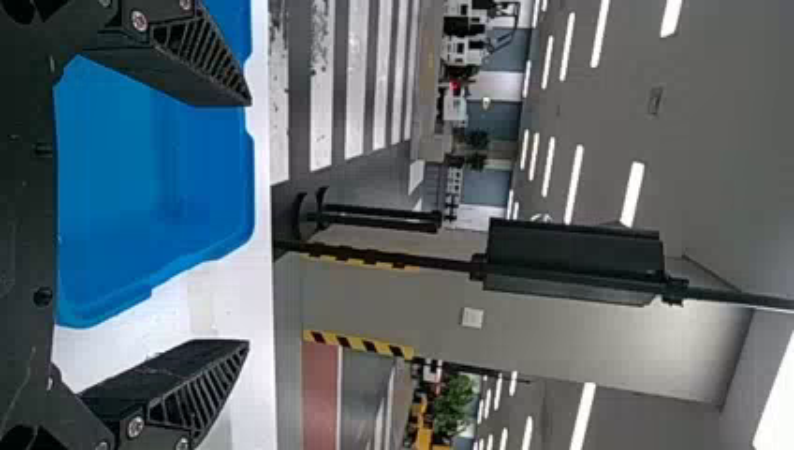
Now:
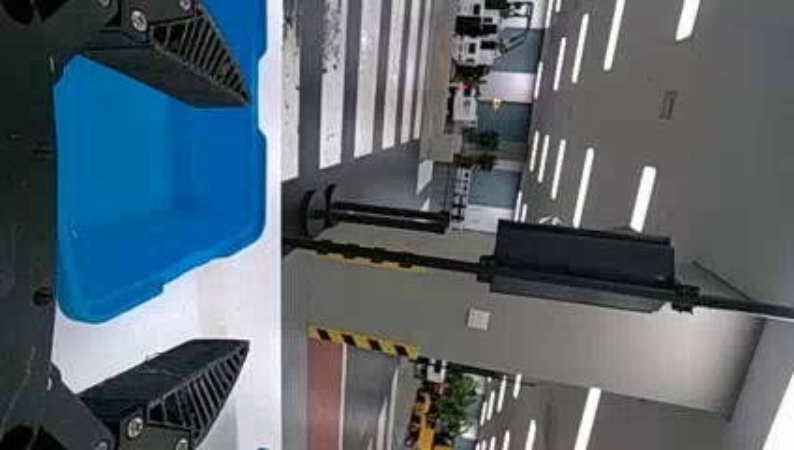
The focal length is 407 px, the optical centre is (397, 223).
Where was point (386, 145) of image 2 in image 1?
[377, 146]
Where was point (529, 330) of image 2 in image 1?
[522, 328]
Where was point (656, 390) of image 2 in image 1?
[649, 383]
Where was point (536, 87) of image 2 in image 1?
[525, 85]
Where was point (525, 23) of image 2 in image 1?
[512, 22]
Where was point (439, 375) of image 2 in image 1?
[435, 375]
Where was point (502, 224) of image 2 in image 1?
[494, 222]
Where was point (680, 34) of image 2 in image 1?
[664, 31]
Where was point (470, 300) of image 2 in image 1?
[464, 299]
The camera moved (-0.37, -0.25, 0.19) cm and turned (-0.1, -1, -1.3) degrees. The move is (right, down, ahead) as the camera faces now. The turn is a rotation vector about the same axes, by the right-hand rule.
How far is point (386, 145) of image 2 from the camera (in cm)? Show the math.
Match in image 1: (377, 146)
Lens distortion: small
Corrected for the turn = (377, 146) rotated by (0.1, 1, 1.3) degrees = (386, 145)
Disparity in x = 386 − 386 = 0 px, too small to triangulate
Depth ≈ 444.7 cm
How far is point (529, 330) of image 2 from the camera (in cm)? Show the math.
Match in image 1: (522, 328)
Lens distortion: small
Corrected for the turn = (522, 328) rotated by (0.1, 1, 1.3) degrees = (527, 331)
Disparity in x = 527 − 529 = -2 px, too small to triangulate
Depth ≈ 252.5 cm
